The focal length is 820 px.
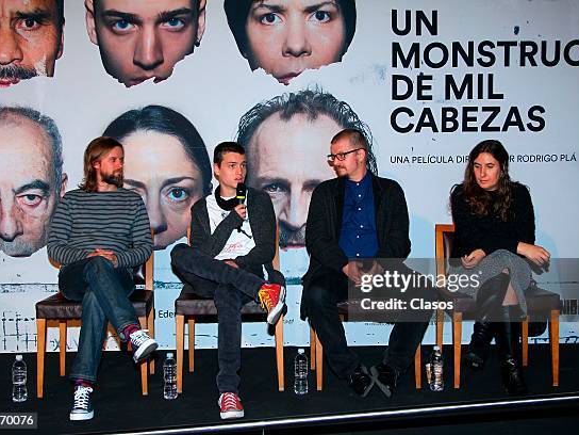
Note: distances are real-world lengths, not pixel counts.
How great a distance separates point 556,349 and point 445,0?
227 centimetres

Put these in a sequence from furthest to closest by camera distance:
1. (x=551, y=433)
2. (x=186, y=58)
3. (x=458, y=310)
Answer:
(x=186, y=58)
(x=458, y=310)
(x=551, y=433)

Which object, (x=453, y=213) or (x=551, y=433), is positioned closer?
(x=551, y=433)

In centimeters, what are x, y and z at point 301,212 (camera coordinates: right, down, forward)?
(8, -3, 523)

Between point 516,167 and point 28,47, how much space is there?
3.17 m

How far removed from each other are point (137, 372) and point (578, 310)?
113 inches

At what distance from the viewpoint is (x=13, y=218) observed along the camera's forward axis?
16.8ft

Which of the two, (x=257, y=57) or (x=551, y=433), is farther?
(x=257, y=57)

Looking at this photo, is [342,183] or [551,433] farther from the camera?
[342,183]

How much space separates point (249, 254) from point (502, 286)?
53.6 inches

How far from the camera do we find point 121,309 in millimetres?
4012

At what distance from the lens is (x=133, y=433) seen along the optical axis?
4.64ft

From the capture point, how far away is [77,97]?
16.7 feet

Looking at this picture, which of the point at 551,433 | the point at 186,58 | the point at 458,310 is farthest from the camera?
the point at 186,58

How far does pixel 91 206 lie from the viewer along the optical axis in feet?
14.5

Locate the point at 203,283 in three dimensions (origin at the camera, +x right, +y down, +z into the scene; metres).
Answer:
(-0.45, 0.35, 4.36)

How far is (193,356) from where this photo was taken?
15.8 ft

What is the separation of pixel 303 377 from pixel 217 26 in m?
2.23

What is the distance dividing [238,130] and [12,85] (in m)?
1.41

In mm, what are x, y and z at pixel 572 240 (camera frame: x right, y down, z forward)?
(1848, 150, 5379)

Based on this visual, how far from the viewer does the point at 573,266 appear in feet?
17.7

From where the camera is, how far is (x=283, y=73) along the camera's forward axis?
5160 mm

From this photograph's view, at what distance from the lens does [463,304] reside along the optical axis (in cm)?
435
